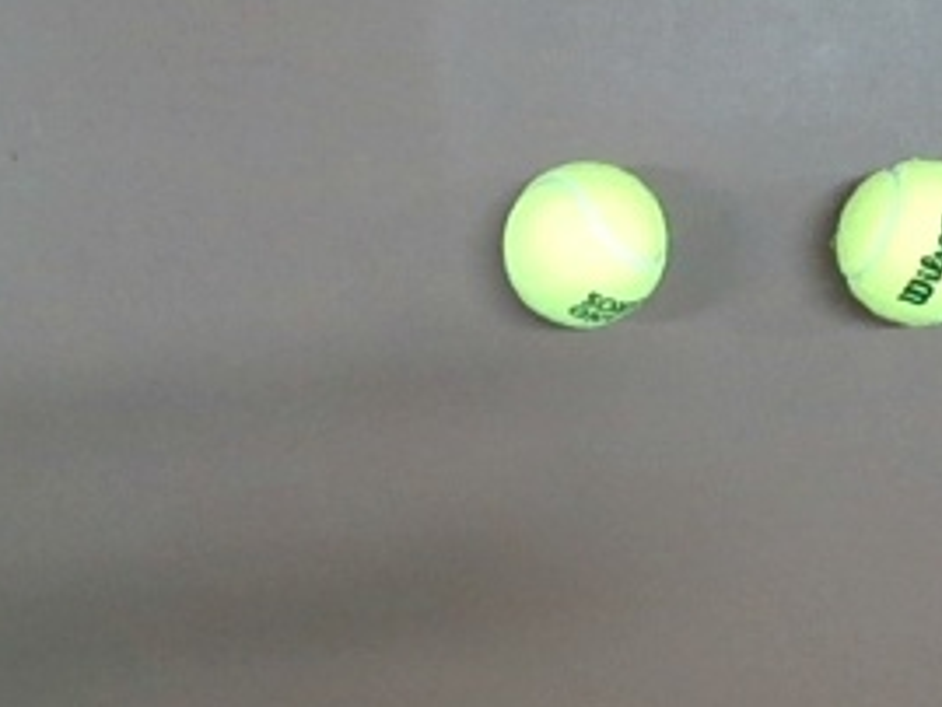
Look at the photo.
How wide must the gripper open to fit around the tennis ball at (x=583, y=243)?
0.065 metres
